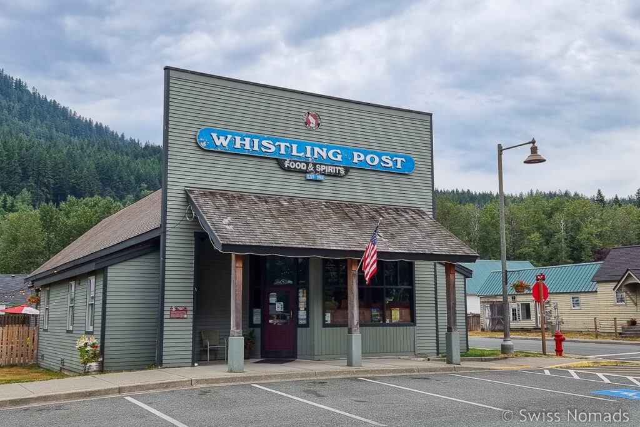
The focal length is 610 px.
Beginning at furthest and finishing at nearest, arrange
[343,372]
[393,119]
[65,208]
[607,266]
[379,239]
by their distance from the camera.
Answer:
[65,208], [607,266], [393,119], [379,239], [343,372]

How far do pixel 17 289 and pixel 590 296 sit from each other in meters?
36.3

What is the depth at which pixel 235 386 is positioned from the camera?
12.8 m

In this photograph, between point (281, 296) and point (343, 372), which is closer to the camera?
point (343, 372)

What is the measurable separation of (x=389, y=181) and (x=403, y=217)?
144cm

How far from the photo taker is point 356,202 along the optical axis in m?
19.4

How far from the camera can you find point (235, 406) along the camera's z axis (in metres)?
10.5

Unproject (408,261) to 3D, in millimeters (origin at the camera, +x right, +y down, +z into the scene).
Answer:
(2647, 1422, 18312)

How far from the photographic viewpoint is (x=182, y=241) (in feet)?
54.2

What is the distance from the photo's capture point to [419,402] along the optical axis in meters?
10.9

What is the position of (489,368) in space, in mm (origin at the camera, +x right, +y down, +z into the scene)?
(4586, 4204, 16594)

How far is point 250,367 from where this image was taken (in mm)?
15438

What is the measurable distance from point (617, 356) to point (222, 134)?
16.0 meters

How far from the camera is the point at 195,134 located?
17.0 metres

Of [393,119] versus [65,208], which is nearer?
[393,119]

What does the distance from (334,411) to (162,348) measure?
721 cm

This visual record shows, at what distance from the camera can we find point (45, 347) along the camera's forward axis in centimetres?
2183

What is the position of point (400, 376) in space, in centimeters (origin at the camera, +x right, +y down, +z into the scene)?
(195, 392, 1477)

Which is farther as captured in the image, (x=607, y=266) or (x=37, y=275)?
(x=607, y=266)

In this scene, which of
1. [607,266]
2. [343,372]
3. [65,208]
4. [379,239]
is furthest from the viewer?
[65,208]

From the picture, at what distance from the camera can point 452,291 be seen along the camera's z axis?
57.9ft

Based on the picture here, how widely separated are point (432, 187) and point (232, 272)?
8.82 metres

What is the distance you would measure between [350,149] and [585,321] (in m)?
27.6
